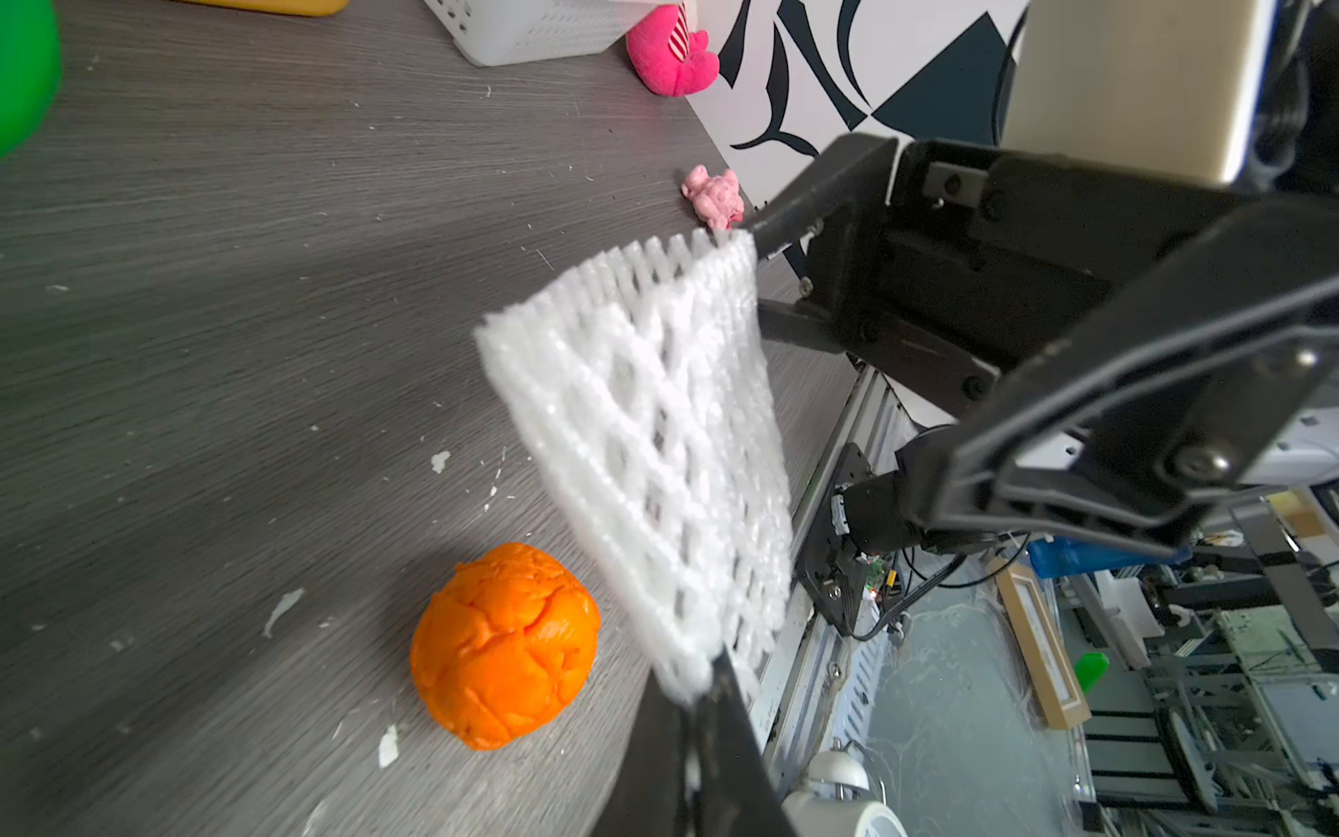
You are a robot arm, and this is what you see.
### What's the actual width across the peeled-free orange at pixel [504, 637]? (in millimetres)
Looks like 61 millimetres.

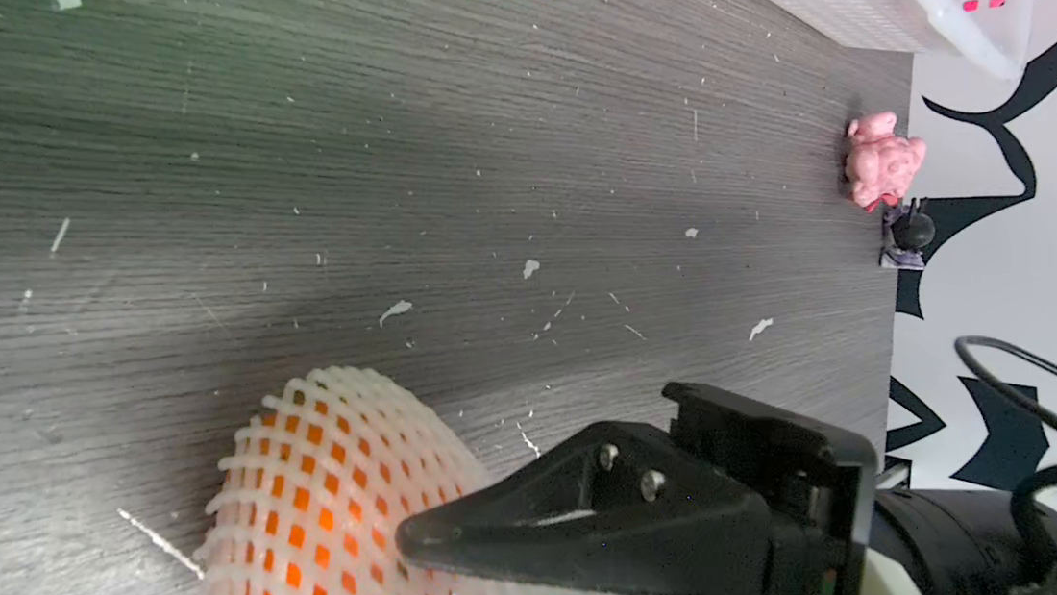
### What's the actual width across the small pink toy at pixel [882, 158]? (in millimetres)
Looks like 54 millimetres.

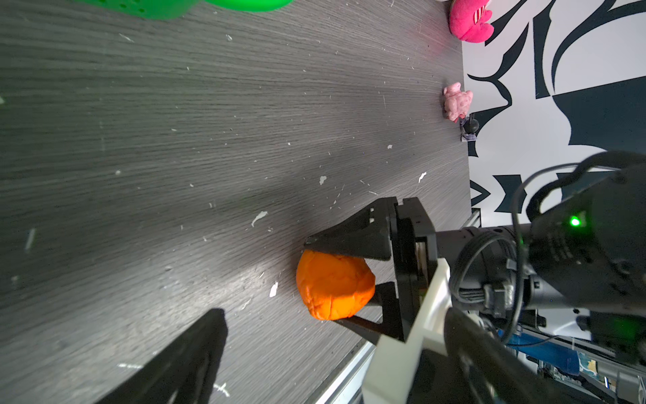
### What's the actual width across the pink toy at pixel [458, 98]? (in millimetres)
Looks like 51 millimetres.

